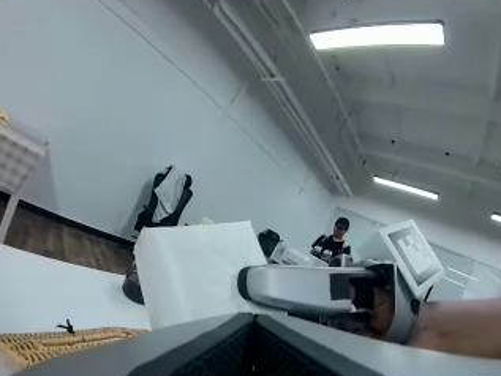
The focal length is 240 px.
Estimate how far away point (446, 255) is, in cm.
386.6
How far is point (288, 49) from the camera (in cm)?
285.9
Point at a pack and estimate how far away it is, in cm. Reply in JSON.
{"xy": [198, 272], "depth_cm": 14.9}
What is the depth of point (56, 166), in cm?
187.8
